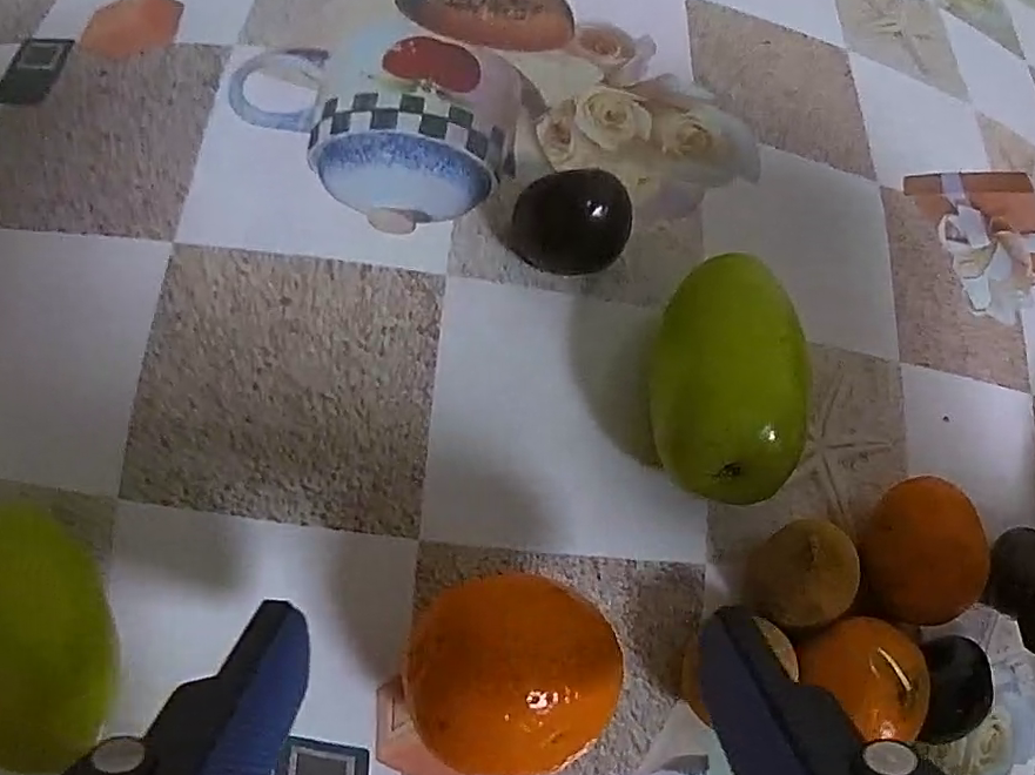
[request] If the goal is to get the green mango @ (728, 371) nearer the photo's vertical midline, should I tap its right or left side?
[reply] right
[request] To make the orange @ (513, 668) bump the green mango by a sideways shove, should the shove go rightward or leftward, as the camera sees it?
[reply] rightward
